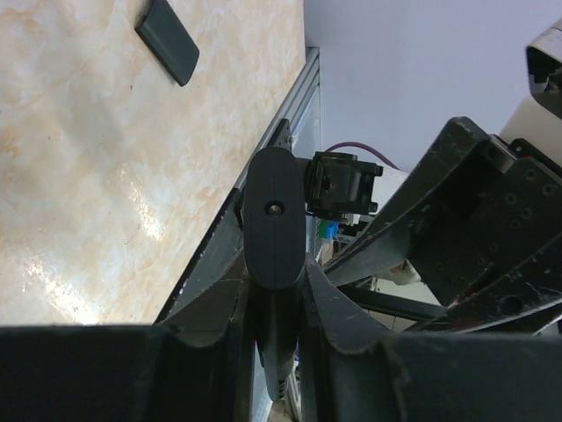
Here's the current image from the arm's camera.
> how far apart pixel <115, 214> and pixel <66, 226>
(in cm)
4.3
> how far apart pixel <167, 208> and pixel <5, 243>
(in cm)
14.7
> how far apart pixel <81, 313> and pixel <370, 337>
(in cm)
23.9
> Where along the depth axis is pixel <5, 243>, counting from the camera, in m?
0.193
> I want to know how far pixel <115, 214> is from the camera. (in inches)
10.6
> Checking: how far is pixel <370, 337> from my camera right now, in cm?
7.5
